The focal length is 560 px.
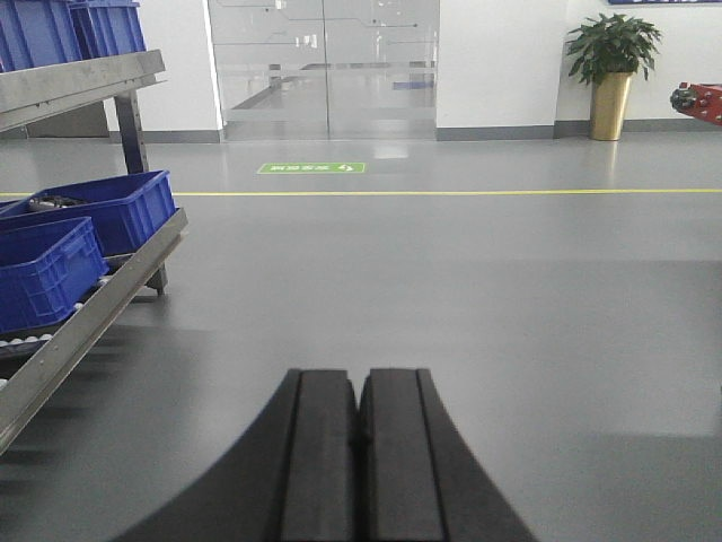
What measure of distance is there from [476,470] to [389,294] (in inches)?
79.44

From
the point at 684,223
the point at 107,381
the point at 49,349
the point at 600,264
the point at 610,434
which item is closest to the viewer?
the point at 49,349

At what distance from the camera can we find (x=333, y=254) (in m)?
2.46

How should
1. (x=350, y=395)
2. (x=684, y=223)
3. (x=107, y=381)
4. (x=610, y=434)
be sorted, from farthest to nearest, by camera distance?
(x=684, y=223) > (x=107, y=381) > (x=610, y=434) > (x=350, y=395)

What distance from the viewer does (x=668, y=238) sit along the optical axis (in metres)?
2.51

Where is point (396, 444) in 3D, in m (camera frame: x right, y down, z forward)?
(0.008, 0.036, 0.101)

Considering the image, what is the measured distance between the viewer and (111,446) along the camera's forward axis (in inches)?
55.29

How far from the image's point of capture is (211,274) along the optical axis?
231.2cm

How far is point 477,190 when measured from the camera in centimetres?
325.2

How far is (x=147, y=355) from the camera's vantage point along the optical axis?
5.838 ft

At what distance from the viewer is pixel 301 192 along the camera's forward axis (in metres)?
3.34

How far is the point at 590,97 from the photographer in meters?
4.42

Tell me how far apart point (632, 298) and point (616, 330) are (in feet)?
0.84

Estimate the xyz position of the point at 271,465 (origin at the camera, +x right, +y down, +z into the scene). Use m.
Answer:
(-0.013, 0.037, 0.095)

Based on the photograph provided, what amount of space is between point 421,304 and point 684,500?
994mm

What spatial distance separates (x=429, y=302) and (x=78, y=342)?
1.19 metres

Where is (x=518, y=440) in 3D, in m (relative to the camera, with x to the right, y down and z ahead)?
(0.415, 0.480, 1.384)

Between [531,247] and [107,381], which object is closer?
[107,381]

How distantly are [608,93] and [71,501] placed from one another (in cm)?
427.5

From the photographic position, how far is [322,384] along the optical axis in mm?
118

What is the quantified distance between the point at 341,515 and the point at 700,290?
2350mm

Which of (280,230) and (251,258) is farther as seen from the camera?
(280,230)

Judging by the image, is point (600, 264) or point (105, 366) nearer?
point (105, 366)
